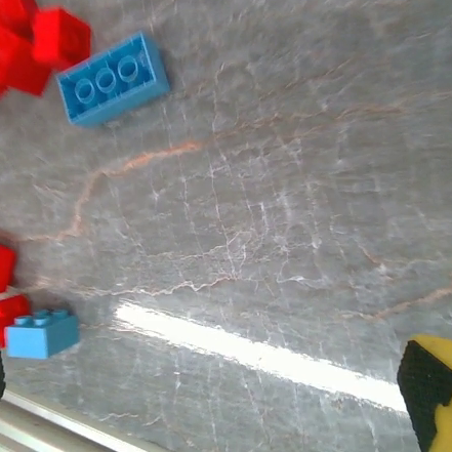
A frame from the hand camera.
Pointing the fingers straight at the blue lego at pixel x=118, y=80 calls for a shift of 5cm to the left and 3cm up.
Counting only the direction the gripper points, the blue brick at pixel x=41, y=334 is ahead of the jaw tips by 12cm.
Along the gripper's pointing direction, the blue lego at pixel x=118, y=80 lies ahead of the fingertips by 18cm.
To line up with the blue brick at pixel x=41, y=334, the gripper must shift left.
